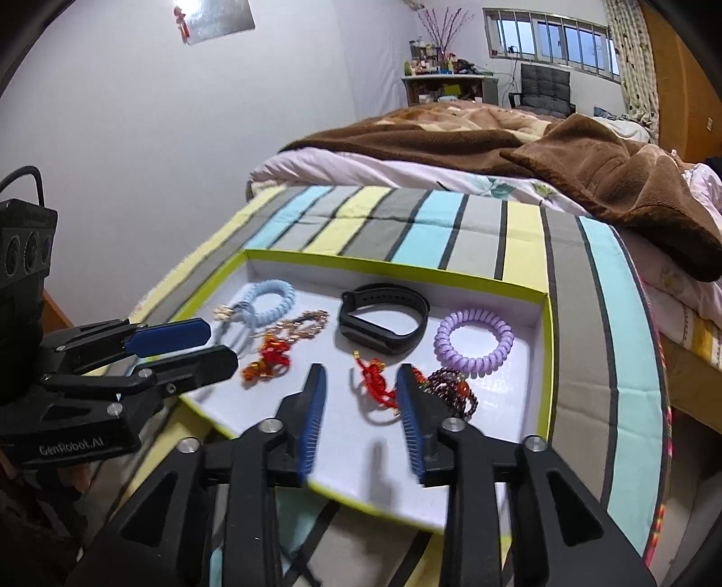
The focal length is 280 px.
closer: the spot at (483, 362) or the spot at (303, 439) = The spot at (303, 439).
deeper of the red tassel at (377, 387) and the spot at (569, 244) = The spot at (569, 244).
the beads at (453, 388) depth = 14 centimeters.
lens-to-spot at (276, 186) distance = 67 centimeters.
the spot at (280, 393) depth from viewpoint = 18 centimeters.
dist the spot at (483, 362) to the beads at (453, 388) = 3 centimeters.
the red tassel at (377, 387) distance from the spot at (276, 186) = 67 centimeters.
